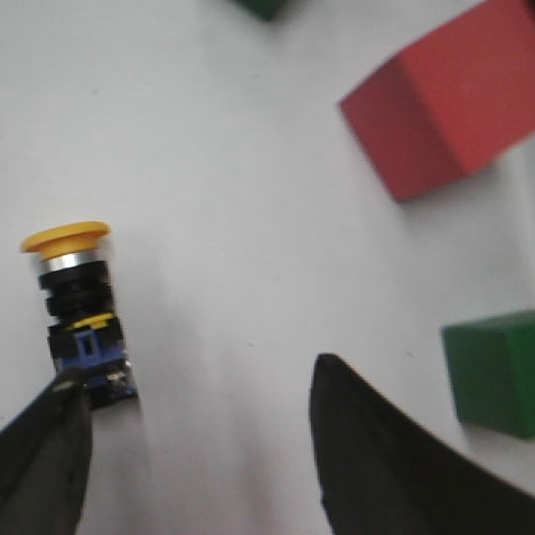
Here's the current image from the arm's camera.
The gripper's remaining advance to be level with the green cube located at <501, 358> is 11.1 cm.
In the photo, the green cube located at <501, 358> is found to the right of the gripper.
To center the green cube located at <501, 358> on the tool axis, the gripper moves 12.8 cm to the right and 5.5 cm down.
